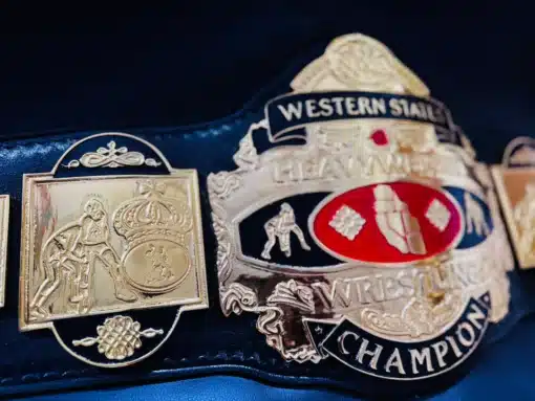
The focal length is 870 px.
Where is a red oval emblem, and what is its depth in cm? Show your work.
Location: (388, 223)
Endpoints: (309, 227), (462, 220)
Apparent size = sqrt((462 - 309)^2 + (227 - 220)^2) = 153 px
Actual size ≈ 10.0 cm
Distance from the camera = focal length * actual size / apparent size = 870 * 10.0 / 153 = 56.9 cm
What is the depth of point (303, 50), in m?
0.622
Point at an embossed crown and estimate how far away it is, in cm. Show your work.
Location: (152, 216)
Endpoints: (113, 218), (190, 213)
Apparent size = sqrt((190 - 113)^2 + (218 - 213)^2) = 77 px
Actual size ≈ 4.8 cm
Distance from the camera = focal length * actual size / apparent size = 870 * 4.8 / 77 = 54.2 cm
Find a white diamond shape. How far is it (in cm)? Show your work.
Location: (347, 222)
Endpoints: (335, 215), (360, 230)
Apparent size = sqrt((360 - 335)^2 + (230 - 215)^2) = 29 px
Actual size ≈ 1.9 cm
Distance from the camera = focal length * actual size / apparent size = 870 * 1.9 / 29 = 57.0 cm
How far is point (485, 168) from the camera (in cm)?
62.7
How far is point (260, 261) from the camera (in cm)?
55.0
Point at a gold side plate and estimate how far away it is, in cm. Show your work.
Location: (111, 248)
Endpoints: (99, 365), (122, 135)
Apparent size = sqrt((122 - 99)^2 + (365 - 135)^2) = 231 px
Actual size ≈ 14.1 cm
Distance from the camera = focal length * actual size / apparent size = 870 * 14.1 / 231 = 53.1 cm
